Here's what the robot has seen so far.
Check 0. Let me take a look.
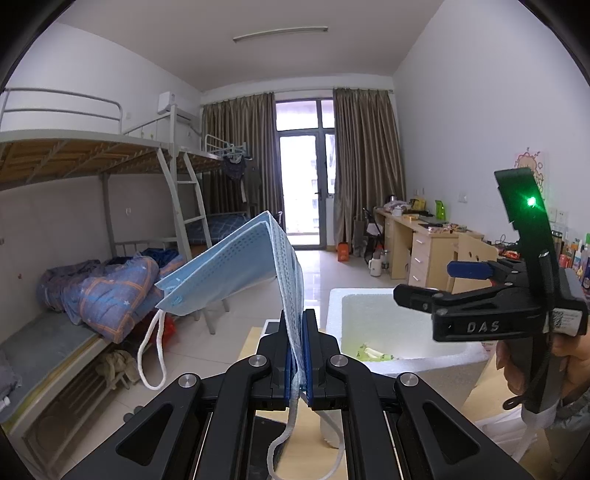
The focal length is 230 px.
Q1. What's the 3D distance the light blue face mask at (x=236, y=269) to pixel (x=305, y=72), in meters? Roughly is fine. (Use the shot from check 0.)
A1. 4.1

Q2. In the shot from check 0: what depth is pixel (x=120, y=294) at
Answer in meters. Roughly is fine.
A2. 0.9

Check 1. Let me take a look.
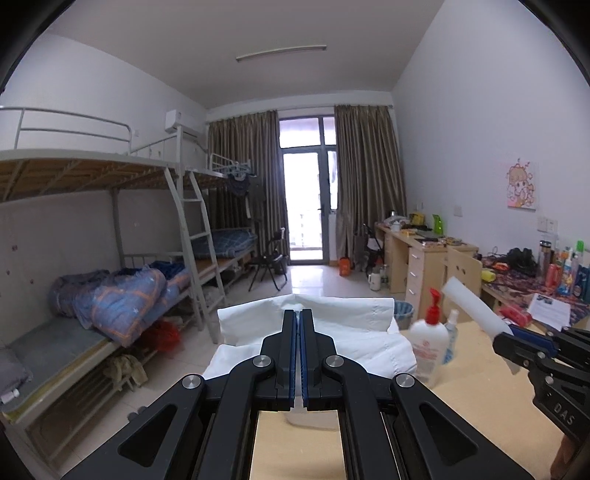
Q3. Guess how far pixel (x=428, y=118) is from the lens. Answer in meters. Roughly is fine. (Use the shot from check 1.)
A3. 2.0

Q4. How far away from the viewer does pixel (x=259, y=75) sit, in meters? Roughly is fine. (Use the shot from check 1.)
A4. 2.6

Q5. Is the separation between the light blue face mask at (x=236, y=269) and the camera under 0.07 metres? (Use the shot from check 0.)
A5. no

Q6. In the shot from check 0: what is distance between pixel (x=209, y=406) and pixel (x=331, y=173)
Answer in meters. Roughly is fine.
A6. 3.8

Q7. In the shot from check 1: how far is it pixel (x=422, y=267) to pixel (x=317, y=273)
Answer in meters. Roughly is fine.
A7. 2.0

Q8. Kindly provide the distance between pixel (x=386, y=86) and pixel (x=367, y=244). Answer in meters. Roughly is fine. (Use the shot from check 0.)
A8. 2.7

